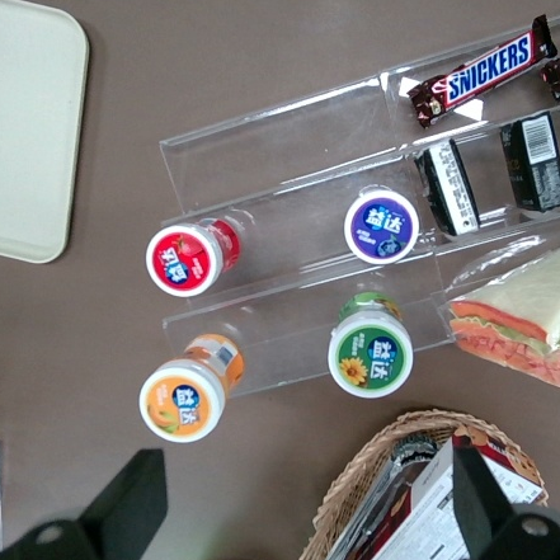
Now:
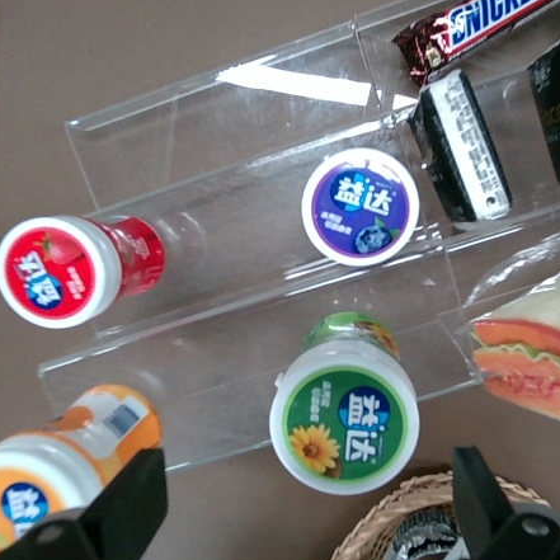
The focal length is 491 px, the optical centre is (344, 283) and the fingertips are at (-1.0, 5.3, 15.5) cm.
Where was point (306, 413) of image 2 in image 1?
[350, 350]
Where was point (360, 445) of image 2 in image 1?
[379, 369]
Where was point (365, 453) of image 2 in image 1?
[381, 374]
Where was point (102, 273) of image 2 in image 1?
[214, 263]
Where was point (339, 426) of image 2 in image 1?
[368, 358]
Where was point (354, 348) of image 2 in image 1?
[376, 315]
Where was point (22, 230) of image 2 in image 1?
[165, 233]
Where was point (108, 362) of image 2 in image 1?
[206, 319]
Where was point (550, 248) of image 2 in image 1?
[504, 254]
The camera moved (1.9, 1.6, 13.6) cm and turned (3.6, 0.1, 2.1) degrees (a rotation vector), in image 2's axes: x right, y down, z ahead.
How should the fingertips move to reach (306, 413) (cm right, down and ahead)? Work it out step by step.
Match in image 1: (350, 350)
Lens distortion: small
With the camera's turn undone = (350, 350) rotated by (-3.6, -0.1, -2.1) degrees = (352, 381)
Shift in x = 352 - 306 = 46 px
Pixels from centre = 352 - 344 = 8 px
Depth = (focal length * move right - pixels from centre * move ahead) / shift = (491 * 1.9 - 8 * 13.6) / 46 = (932.9 - 108.8) / 46 = 824.1 / 46 = 17.9 cm
Right of the camera = (x - centre x) * depth / focal length = (306 - 344) * 17.9 / 491 = -1.4 cm
Down from the camera = (y - centre y) * depth / focal length = (413 - 283) * 17.9 / 491 = 4.7 cm
From the fingertips = (right, down, depth) - fingertips = (-1.4, 4.7, 17.9) - (-1.0, 5.3, 15.5) = (-0.4, -0.6, 2.4) cm
Between the fingers? no
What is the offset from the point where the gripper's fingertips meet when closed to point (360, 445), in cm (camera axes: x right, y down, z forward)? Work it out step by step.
Match in image 1: (379, 369)
Lens distortion: small
With the camera's turn undone = (379, 369) rotated by (-3.6, -0.1, -2.1) degrees = (382, 400)
Shift in y = 400 - 445 = -45 px
Pixels from centre = 400 - 283 = 117 px
Depth = (focal length * move down - pixels from centre * move ahead) / shift = (491 * 1.6 - 117 * 13.6) / (-45) = (785.6 - 1591.2) / (-45) = -805.6 / (-45) = 17.9 cm
Right of the camera = (x - centre x) * depth / focal length = (360 - 344) * 17.9 / 491 = 0.6 cm
Down from the camera = (y - centre y) * depth / focal length = (445 - 283) * 17.9 / 491 = 5.9 cm
From the fingertips = (right, down, depth) - fingertips = (0.6, 5.9, 17.9) - (-1.0, 5.3, 15.5) = (1.6, 0.6, 2.4) cm
Between the fingers? no
